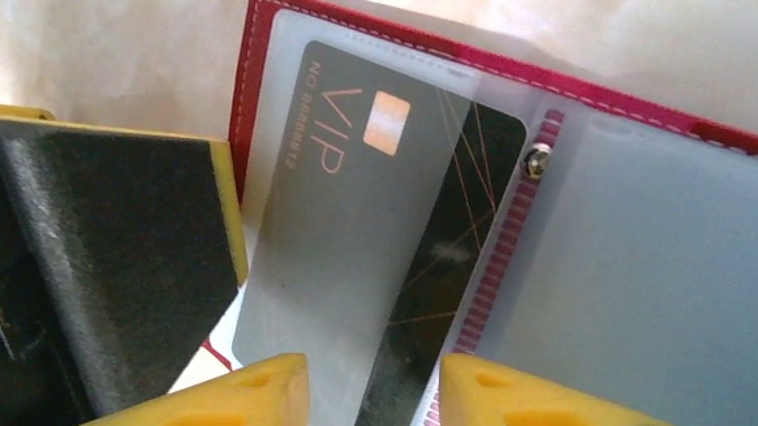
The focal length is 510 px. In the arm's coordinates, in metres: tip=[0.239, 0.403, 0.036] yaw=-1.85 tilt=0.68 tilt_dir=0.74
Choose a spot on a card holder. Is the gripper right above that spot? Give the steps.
Card holder: pixel (627, 278)
Where the gripper would land: (436, 333)
Offset right in the picture ≈ 0.037 m
Offset up in the picture ≈ 0.018 m
Picture right, in the arm's axes = (cos(yaw), sin(yaw)) = (cos(-1.85), sin(-1.85)) = (-0.276, -0.961)
Picture up, in the arm's axes = (-sin(yaw), cos(yaw)) = (0.961, -0.276)
Move = offset right · picture right + offset up · picture up = 0.037 · (-0.276, -0.961) + 0.018 · (0.961, -0.276) = (0.007, -0.041) m
New position = tip + move = (0.239, 0.403) + (0.007, -0.041) = (0.246, 0.362) m
Length of the move = √(0.007² + (-0.041)²) = 0.042 m
Lined up (within 0.02 m)? 0.042 ≥ 0.02, so no
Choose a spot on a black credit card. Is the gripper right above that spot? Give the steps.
Black credit card: pixel (392, 172)
Where the gripper would land: (436, 333)
Offset right in the picture ≈ -0.011 m
Offset up in the picture ≈ 0.035 m
Picture right, in the arm's axes = (cos(yaw), sin(yaw)) = (cos(-1.85), sin(-1.85)) = (-0.276, -0.961)
Picture up, in the arm's axes = (-sin(yaw), cos(yaw)) = (0.961, -0.276)
Move = offset right · picture right + offset up · picture up = -0.011 · (-0.276, -0.961) + 0.035 · (0.961, -0.276) = (0.037, 0.001) m
New position = tip + move = (0.239, 0.403) + (0.037, 0.001) = (0.276, 0.404) m
Length of the move = √(0.037² + 0.001²) = 0.037 m
Lined up (within 0.02 m)? 0.037 ≥ 0.02, so no
